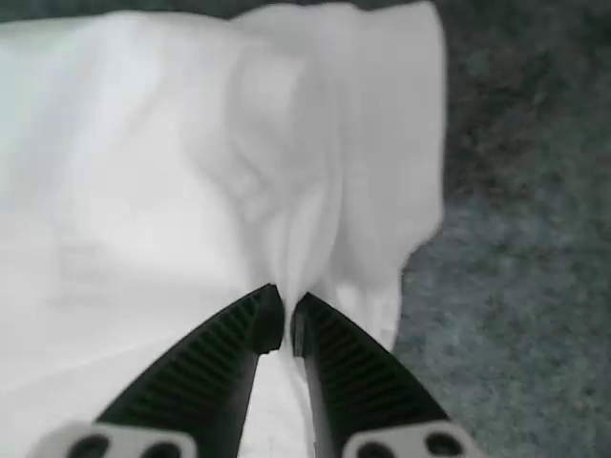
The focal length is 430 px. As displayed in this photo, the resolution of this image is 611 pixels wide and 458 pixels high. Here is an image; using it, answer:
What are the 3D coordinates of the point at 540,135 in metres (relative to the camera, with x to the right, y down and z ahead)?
(0.063, -0.026, 0.121)

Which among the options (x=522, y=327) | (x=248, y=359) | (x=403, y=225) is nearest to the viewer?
(x=248, y=359)

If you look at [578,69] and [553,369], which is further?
[553,369]

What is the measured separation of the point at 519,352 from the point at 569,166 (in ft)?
0.234

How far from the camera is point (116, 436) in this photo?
71mm

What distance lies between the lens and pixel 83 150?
0.403 feet

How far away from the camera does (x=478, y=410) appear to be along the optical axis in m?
0.172

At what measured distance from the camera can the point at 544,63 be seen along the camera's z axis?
0.370 feet

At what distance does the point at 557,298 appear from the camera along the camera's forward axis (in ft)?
0.481

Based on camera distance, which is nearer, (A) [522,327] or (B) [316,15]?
(B) [316,15]

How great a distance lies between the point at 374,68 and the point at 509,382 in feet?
0.419

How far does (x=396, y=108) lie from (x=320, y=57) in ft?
0.078

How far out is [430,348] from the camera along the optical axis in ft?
0.518

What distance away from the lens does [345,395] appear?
0.290 ft

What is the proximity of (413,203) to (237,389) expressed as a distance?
0.232 ft

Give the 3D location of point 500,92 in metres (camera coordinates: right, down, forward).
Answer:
(0.050, -0.037, 0.116)

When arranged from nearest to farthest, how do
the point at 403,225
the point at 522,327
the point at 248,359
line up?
the point at 248,359
the point at 403,225
the point at 522,327

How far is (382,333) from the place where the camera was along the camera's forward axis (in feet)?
0.489

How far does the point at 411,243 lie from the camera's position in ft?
0.437

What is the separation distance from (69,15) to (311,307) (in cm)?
10.0

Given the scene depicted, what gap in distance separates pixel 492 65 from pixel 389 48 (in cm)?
2.8

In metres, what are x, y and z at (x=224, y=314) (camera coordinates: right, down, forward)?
(-0.024, 0.023, 0.115)

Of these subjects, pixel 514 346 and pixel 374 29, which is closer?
pixel 374 29
